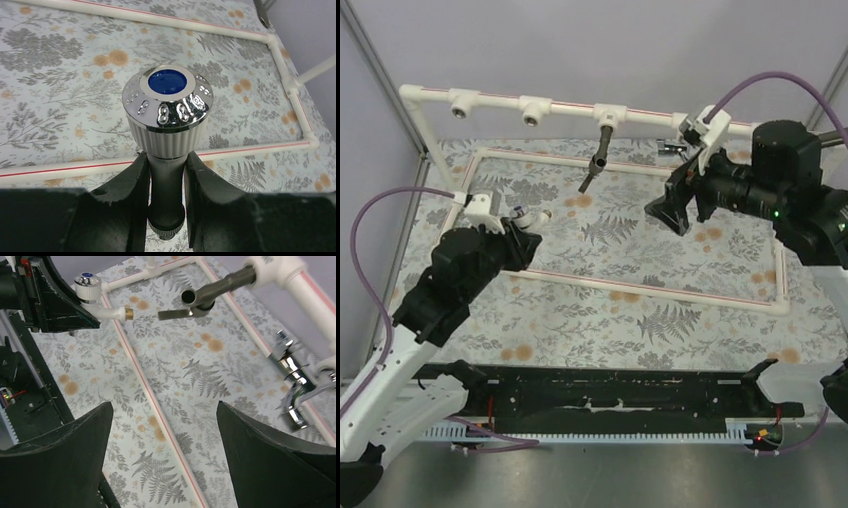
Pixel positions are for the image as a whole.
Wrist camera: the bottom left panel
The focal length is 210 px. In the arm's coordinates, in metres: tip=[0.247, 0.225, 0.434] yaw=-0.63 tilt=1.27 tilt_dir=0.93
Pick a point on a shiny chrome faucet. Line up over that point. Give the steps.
Shiny chrome faucet: pixel (297, 377)
Where the gripper would land: (160, 449)
Error right in the image ≈ 0.126 m
Error up in the image ≈ 0.035 m
Image right, in the arm's axes = (cos(yaw), sin(yaw)) = (cos(-0.63), sin(-0.63)) = (0.808, -0.589)
Image up, in the arm's axes = (-sin(yaw), cos(yaw)) = (0.589, 0.808)
Move = error right × image right + error up × image up = 0.126 × (0.808, -0.589) + 0.035 × (0.589, 0.808) = (0.122, -0.046) m
New position = tip + move = (0.247, 0.225) + (0.122, -0.046) = (0.369, 0.179) m
Length of the move = √(0.122² + (-0.046)²) = 0.130 m
Lined up before moving (within 0.02 m)? 0.130 ≥ 0.02, so no
